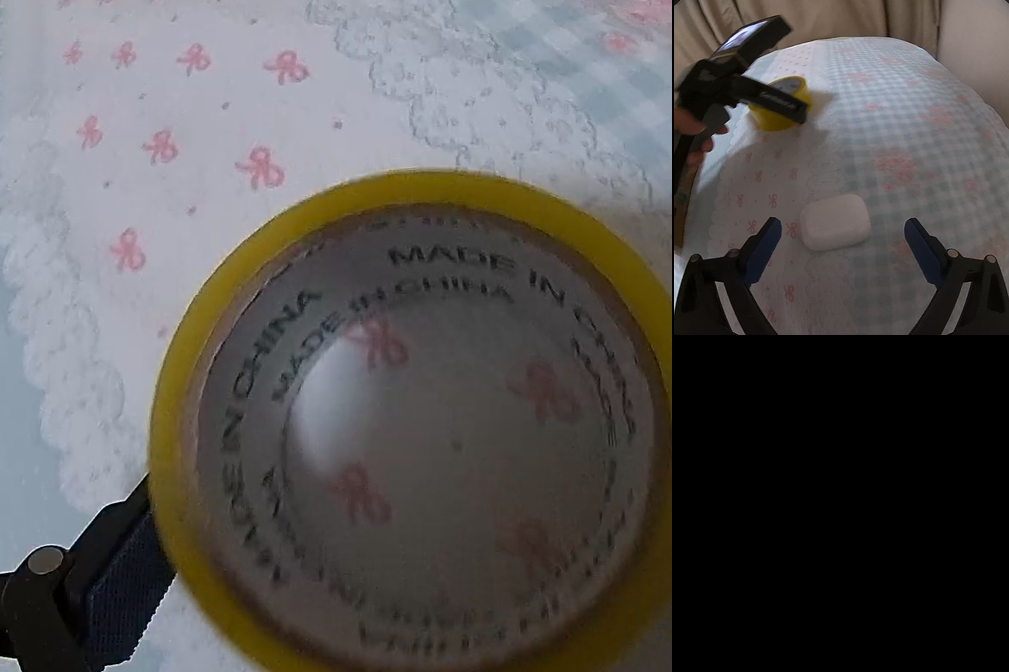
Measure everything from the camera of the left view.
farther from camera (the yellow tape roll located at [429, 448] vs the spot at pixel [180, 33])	The spot at pixel [180, 33]
